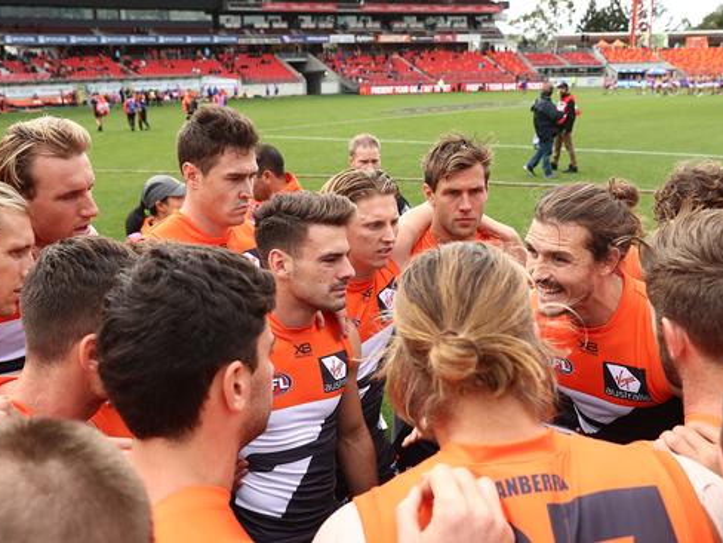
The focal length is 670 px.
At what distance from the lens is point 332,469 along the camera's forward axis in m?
3.41

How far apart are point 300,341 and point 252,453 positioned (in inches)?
23.9

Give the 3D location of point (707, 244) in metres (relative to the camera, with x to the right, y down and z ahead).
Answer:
(1.18, -0.09, 2.26)

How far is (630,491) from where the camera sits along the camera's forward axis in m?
1.65

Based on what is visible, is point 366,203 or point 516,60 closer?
point 366,203

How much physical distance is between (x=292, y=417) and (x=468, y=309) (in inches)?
68.9

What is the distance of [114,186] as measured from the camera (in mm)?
16434

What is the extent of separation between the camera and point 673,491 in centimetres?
165

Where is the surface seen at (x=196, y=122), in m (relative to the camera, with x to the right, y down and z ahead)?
(-1.24, -1.11, 4.99)

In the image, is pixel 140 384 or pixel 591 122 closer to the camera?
pixel 140 384

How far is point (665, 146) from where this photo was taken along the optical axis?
20.1 meters

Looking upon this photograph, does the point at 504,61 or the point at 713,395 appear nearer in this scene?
the point at 713,395

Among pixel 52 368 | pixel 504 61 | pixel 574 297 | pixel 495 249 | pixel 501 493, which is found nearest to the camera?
pixel 501 493

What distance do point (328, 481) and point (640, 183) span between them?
12.7 m

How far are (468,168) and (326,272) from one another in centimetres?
192

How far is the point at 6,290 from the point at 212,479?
1850 millimetres

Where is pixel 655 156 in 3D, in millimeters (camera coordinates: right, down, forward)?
(7940, -3100, 17934)

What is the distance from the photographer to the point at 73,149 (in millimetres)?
4231

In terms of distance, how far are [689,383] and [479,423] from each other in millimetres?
862

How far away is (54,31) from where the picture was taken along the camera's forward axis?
5878cm

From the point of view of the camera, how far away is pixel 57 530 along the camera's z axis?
108cm

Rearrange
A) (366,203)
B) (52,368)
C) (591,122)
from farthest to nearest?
(591,122), (366,203), (52,368)

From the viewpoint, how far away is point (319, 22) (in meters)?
74.1
